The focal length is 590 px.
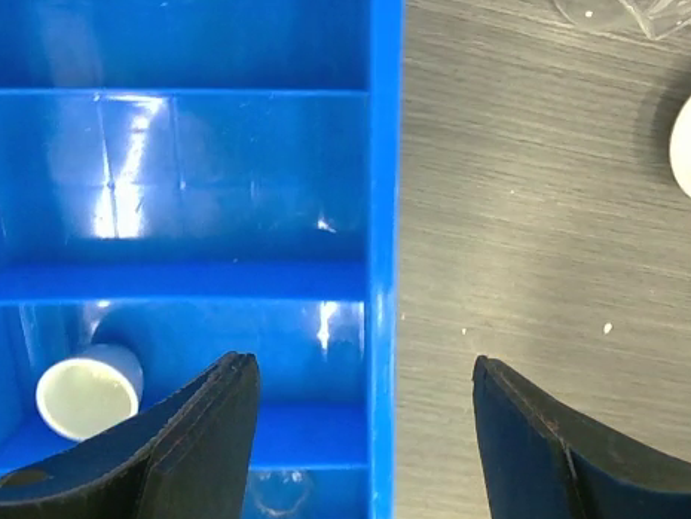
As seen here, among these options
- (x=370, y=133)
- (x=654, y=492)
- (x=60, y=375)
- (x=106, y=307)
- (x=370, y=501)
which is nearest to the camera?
(x=654, y=492)

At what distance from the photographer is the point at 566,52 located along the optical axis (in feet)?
0.907

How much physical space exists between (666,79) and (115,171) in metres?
0.271

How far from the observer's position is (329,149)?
11.25 inches

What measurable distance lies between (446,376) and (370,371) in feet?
0.351

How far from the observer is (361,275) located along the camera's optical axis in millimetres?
274

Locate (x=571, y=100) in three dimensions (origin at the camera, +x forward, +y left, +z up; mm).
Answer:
(282, -110, 77)

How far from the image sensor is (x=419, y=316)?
312 millimetres

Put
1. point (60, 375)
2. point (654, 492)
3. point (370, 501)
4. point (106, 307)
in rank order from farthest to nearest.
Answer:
1. point (106, 307)
2. point (60, 375)
3. point (370, 501)
4. point (654, 492)

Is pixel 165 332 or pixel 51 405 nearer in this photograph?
pixel 51 405

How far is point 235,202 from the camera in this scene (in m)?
0.293

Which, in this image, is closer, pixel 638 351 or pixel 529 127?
pixel 529 127

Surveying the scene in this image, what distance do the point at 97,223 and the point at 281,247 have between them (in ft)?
0.301

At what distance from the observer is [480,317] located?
31.2 centimetres

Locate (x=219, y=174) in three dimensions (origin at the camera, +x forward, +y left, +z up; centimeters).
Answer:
(29.0, 6.1, 4.1)

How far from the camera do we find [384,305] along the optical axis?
0.219 meters

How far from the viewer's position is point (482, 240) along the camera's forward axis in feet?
0.988

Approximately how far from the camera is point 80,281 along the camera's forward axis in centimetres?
26.9

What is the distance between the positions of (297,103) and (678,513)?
0.256 meters

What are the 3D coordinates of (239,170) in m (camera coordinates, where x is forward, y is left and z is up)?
(0.289, 0.051, 0.043)

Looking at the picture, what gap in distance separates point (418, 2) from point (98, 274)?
0.636ft

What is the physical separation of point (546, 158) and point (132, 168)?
203 millimetres

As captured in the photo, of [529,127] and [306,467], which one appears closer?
[306,467]
